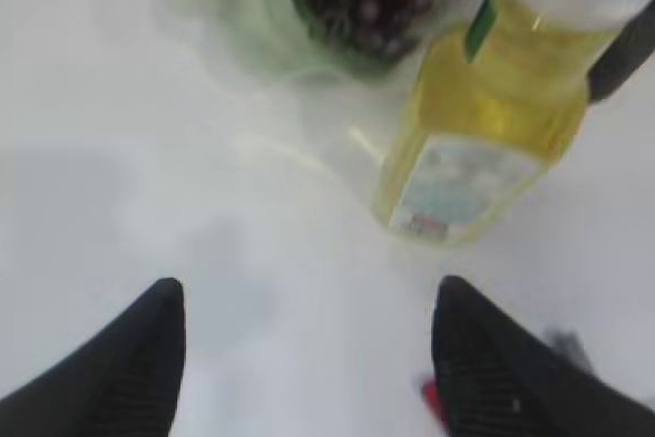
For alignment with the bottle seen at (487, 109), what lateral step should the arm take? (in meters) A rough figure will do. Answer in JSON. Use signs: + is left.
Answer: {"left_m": -0.06}
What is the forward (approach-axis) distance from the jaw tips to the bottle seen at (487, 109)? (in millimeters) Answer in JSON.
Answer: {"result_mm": 90}
